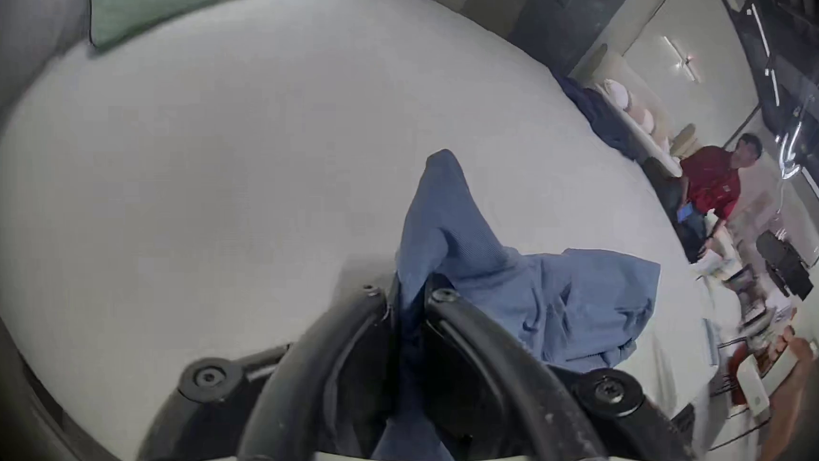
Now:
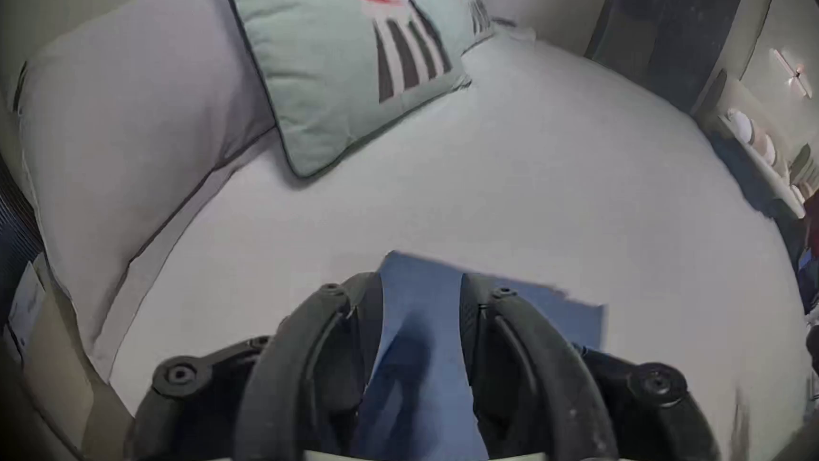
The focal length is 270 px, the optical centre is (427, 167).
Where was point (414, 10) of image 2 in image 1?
out of view
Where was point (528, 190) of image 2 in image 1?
[264, 55]
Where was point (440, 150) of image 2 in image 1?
[203, 30]
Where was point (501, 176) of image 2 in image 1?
[244, 46]
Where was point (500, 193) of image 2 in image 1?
[234, 55]
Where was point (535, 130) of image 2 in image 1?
[312, 24]
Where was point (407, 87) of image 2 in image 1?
out of view
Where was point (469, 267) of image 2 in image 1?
[172, 97]
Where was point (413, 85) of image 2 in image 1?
out of view
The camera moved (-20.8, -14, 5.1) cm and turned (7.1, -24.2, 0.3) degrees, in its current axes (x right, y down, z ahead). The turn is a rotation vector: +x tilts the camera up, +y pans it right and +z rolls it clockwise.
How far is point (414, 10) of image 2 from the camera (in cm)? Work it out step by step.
Same point in image 1: out of view, so can't triangulate
Depth ≈ 36.8 cm
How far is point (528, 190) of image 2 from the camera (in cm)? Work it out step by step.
Same point in image 1: (264, 55)
Lens distortion: too large to triangulate
Depth ≈ 34.0 cm
